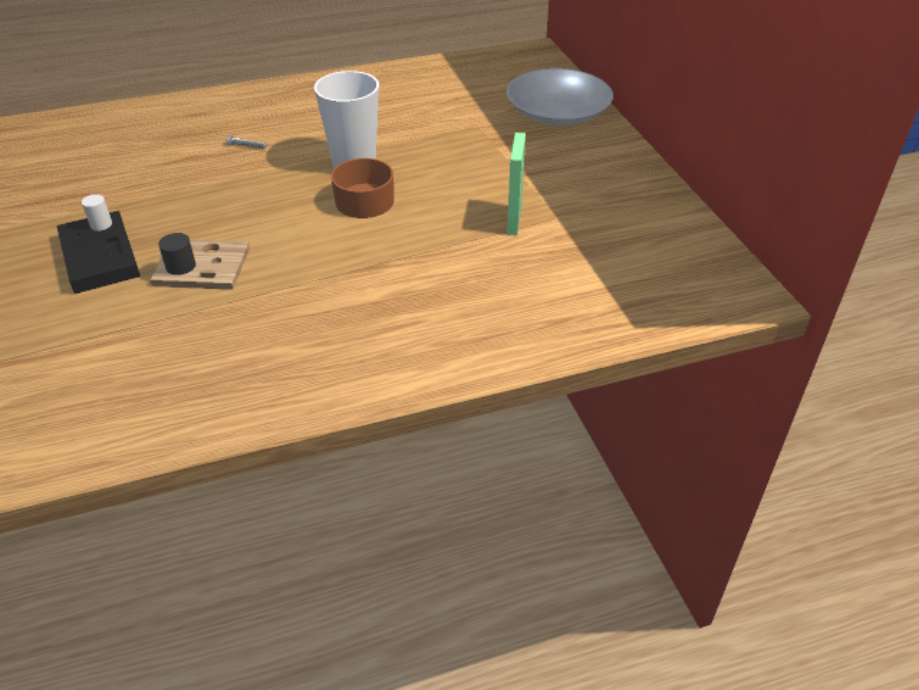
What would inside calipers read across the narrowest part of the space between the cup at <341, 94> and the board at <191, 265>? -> About 0.172 metres
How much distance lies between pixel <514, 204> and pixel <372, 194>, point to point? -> About 0.163 metres
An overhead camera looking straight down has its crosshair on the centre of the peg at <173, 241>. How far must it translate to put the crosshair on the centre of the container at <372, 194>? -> About 0.228 metres
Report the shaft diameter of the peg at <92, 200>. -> About 0.023 metres
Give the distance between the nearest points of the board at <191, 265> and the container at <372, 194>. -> About 0.115 metres
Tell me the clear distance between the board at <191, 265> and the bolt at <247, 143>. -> About 0.204 metres
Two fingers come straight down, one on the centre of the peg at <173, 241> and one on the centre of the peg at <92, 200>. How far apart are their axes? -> About 0.120 metres
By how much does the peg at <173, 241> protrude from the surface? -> About 0.032 metres
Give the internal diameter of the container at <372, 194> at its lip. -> About 0.067 metres
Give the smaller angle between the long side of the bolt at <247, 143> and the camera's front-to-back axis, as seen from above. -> About 75 deg
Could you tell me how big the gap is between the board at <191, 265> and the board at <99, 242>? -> About 0.017 metres
